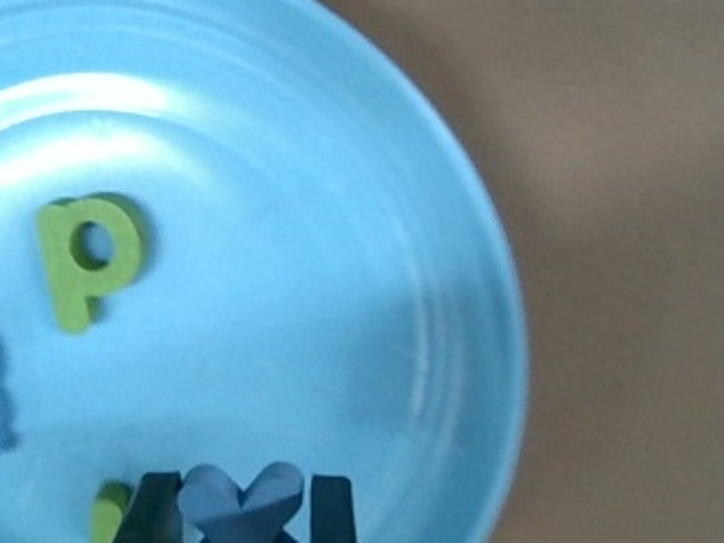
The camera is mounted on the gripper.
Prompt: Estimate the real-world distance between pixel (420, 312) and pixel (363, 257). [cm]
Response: 1.9

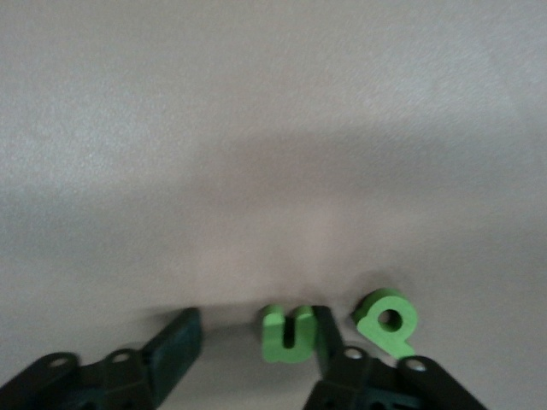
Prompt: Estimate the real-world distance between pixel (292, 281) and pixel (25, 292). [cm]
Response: 11.7

